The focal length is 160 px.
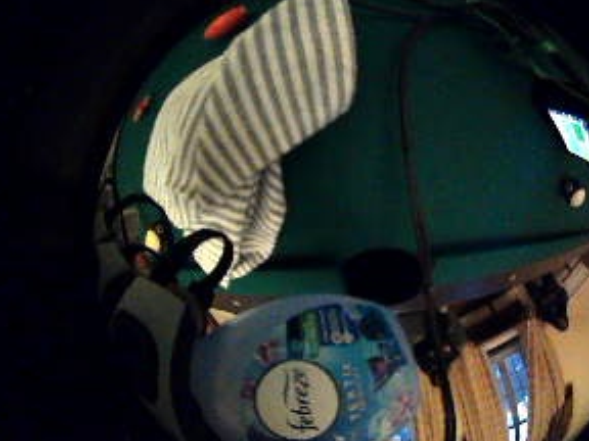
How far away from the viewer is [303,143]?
156mm

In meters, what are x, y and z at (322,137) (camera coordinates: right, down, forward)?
(0.023, -0.084, 0.145)

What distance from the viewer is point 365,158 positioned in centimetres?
13.6

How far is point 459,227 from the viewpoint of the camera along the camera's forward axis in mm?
118

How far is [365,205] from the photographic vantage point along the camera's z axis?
160mm

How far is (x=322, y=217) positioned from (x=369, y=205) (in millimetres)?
59

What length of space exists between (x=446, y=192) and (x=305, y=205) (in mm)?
167

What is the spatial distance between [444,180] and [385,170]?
7.0 cm

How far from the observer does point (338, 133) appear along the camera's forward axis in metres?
0.136

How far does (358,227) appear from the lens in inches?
6.91

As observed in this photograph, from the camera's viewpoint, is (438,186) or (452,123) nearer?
(452,123)

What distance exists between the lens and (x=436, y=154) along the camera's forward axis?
0.338 ft

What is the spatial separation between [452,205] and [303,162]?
179 millimetres

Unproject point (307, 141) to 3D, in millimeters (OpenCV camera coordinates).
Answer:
(10, -82, 153)

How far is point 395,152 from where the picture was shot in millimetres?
120

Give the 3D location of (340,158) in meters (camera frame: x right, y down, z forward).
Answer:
(0.043, -0.064, 0.146)

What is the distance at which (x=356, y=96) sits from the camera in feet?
0.366

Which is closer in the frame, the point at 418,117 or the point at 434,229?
the point at 418,117

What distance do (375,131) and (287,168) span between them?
10.2 centimetres

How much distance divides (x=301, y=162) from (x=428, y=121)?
0.137 meters

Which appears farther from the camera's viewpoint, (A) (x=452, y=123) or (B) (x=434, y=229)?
(B) (x=434, y=229)
